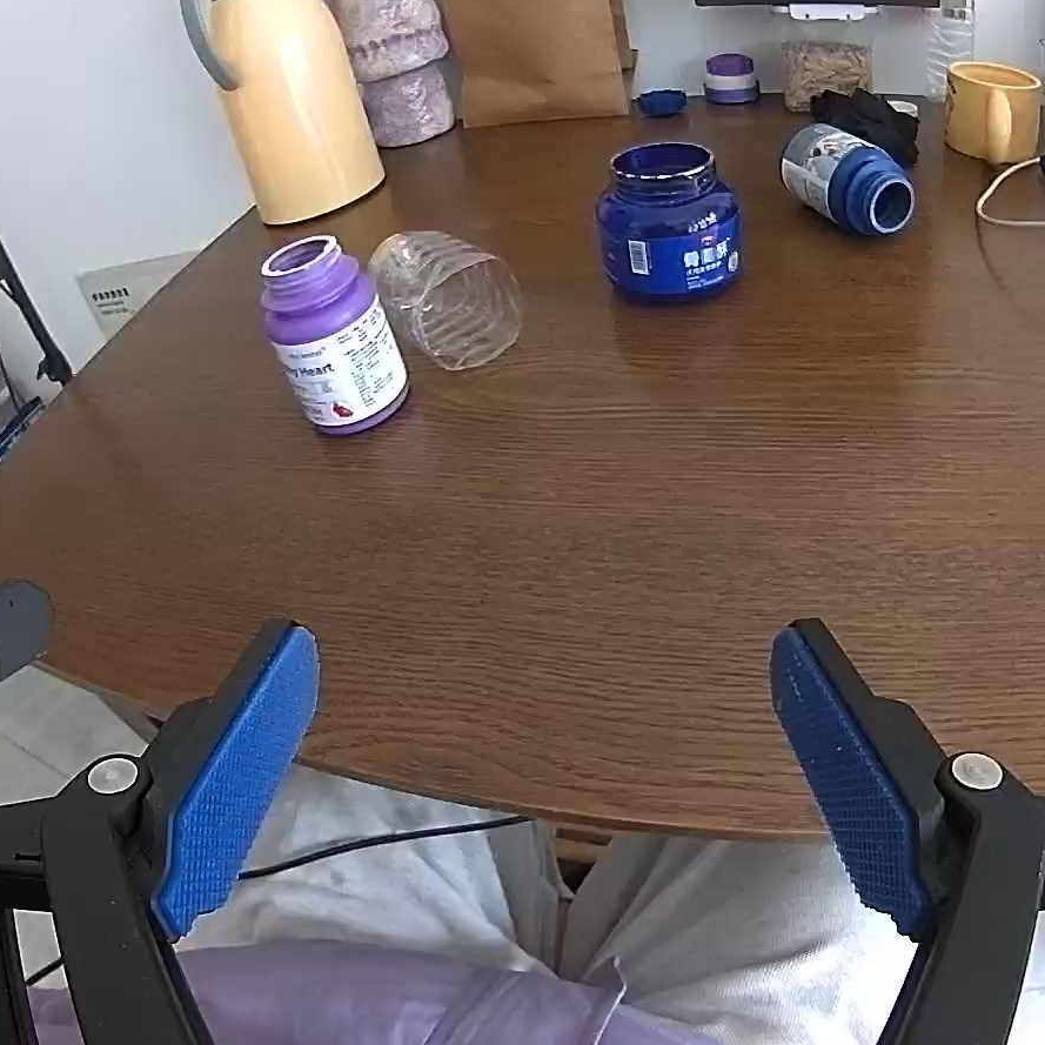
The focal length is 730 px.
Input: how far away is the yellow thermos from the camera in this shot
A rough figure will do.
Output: Maybe 23 inches.
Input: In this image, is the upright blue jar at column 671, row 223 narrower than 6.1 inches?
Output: yes
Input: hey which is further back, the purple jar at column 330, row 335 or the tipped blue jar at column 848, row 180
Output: My answer is the tipped blue jar.
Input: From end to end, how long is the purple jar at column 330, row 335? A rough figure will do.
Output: About 4 inches, I think.
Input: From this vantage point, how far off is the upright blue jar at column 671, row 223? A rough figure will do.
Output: I'd say 15 inches.
